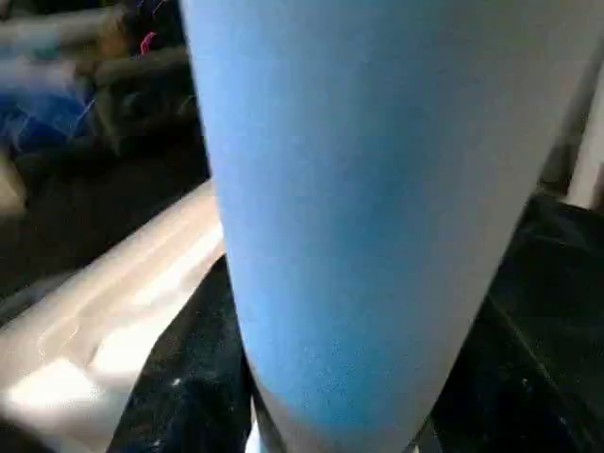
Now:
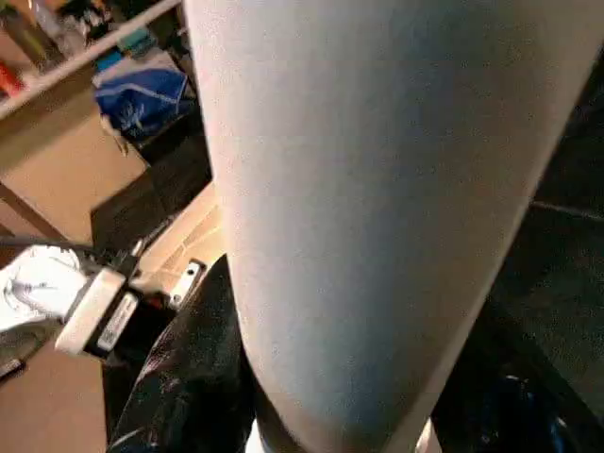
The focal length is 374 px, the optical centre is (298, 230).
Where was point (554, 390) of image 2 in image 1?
on the gripper
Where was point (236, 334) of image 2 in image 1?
on the gripper
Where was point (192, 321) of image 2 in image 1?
on the gripper
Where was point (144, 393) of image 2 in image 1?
on the gripper
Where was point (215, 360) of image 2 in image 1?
on the gripper
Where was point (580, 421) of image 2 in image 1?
on the gripper
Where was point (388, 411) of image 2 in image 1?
on the gripper
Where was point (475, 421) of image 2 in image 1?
on the gripper
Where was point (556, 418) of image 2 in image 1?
on the gripper
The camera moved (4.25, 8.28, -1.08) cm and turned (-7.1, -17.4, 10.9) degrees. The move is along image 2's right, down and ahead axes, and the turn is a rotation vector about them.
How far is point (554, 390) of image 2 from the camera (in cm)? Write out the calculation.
Match in image 1: it moves with the camera, so can't triangulate
Estimated depth ≈ 6.2 cm
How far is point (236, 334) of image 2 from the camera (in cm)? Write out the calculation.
Match in image 1: it moves with the camera, so can't triangulate
Estimated depth ≈ 7.3 cm
